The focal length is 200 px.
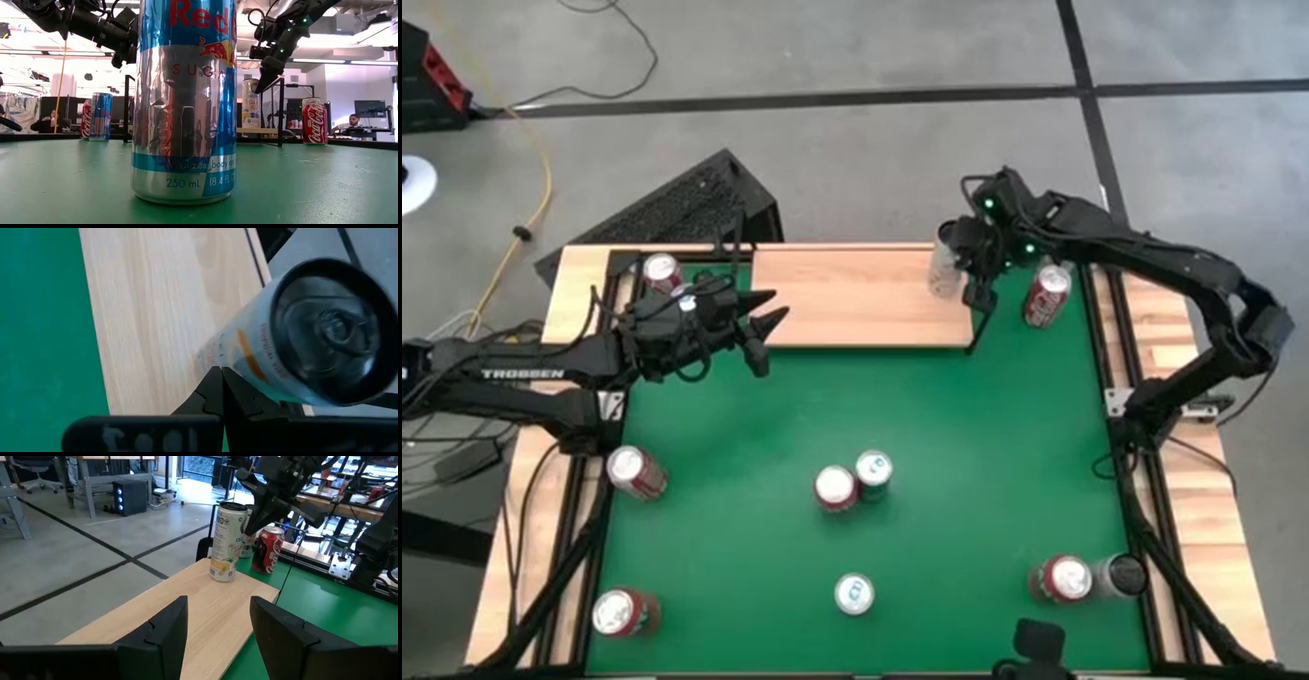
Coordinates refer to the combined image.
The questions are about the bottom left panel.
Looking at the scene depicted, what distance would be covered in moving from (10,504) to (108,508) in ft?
4.40

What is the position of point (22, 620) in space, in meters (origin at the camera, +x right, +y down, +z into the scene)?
(-1.172, 0.331, 1.302)

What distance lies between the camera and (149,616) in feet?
1.11

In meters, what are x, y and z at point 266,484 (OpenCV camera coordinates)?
(0.120, -0.157, 0.366)

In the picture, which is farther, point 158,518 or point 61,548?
point 158,518

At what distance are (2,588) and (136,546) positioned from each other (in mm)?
1176

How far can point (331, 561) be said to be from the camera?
2.237ft

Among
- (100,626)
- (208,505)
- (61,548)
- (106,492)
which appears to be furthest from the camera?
(208,505)

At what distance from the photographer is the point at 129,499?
300.4 cm

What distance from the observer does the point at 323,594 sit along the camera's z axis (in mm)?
534

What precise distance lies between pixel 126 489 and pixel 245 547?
9.195 feet

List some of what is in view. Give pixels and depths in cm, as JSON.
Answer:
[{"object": "red can", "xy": [269, 549], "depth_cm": 54.8}, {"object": "white can", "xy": [223, 543], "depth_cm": 41.3}]

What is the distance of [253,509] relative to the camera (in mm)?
395

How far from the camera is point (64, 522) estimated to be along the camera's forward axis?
2724mm

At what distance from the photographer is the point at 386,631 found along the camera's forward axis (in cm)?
43.7

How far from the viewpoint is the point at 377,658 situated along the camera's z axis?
38 millimetres

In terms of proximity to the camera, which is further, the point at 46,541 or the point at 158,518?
the point at 158,518

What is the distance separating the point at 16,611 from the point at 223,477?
14.167ft
